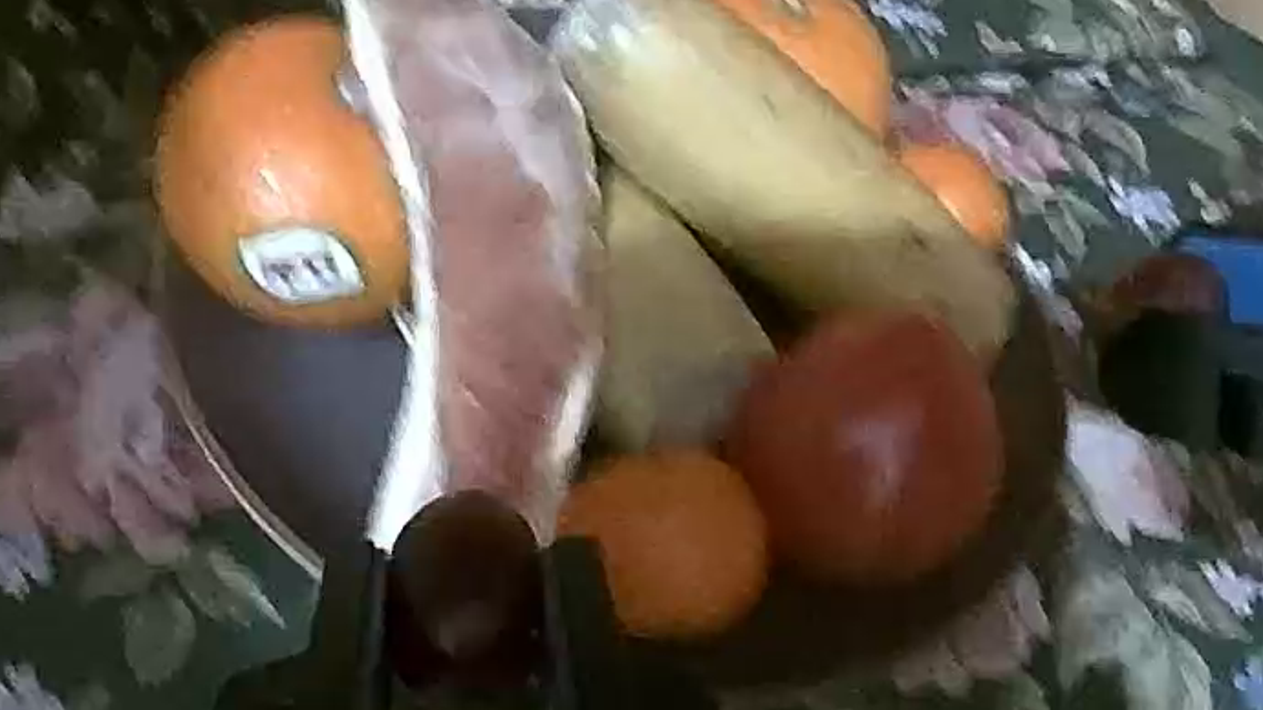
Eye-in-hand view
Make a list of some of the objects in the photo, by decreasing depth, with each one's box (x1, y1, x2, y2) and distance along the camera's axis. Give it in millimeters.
orange fruit: [897, 143, 1010, 249], 226 mm
brown bowl: [156, 251, 1067, 690], 197 mm
yellow banana: [595, 167, 772, 452], 192 mm
orange fruit: [154, 16, 410, 328], 186 mm
red apple: [725, 309, 1003, 587], 166 mm
orange fruit: [558, 450, 769, 639], 164 mm

